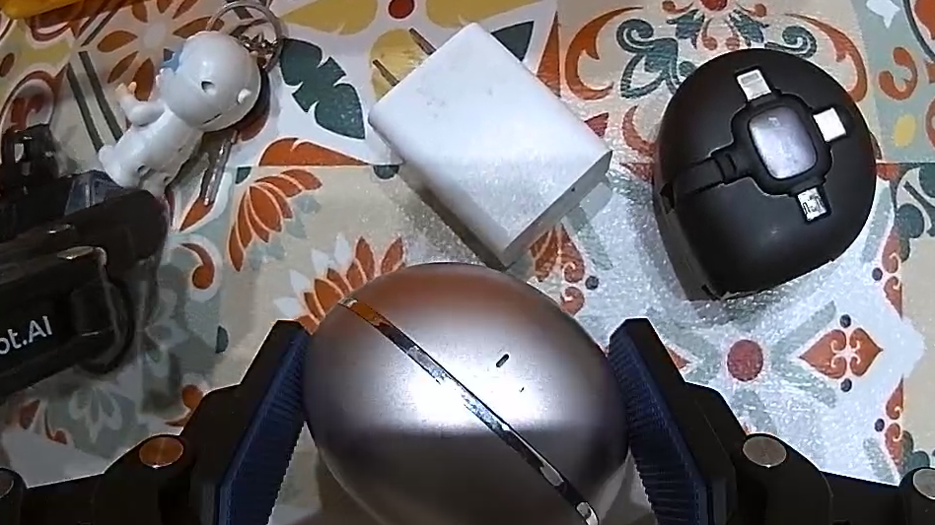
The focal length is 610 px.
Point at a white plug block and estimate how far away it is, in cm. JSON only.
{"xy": [476, 129], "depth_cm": 13.5}
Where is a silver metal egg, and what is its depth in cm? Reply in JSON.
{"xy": [460, 405], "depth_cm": 9.1}
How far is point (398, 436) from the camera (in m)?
0.090
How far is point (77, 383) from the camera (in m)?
0.158
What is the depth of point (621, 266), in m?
0.143
